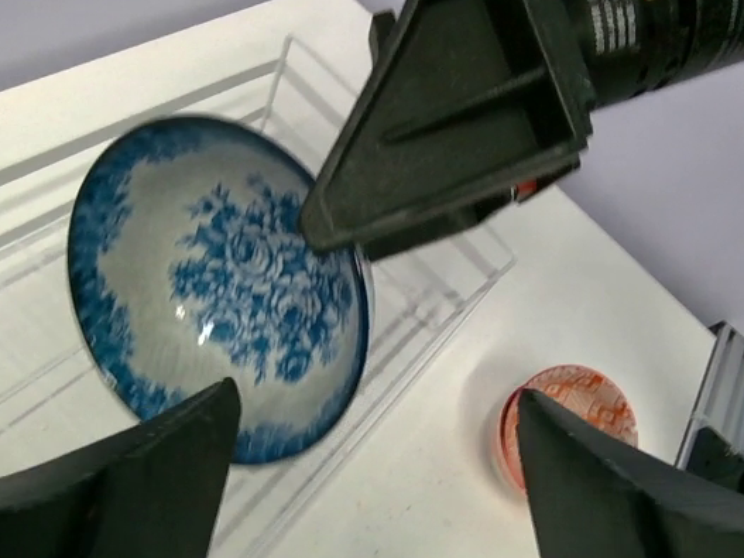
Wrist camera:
[request] Which half, bottom or top, does the rack located at (x=31, y=400) occupy after the frame is given a three-quarter turn clockwise?
1. top 2. bottom
[reply] 2. bottom
[request] Hooking the blue-and-white floral ceramic bowl located at (x=198, y=283) and towing it leftward across the picture would take it which way, toward the centre or away from the centre?
1. toward the centre 2. away from the centre
[reply] 2. away from the centre
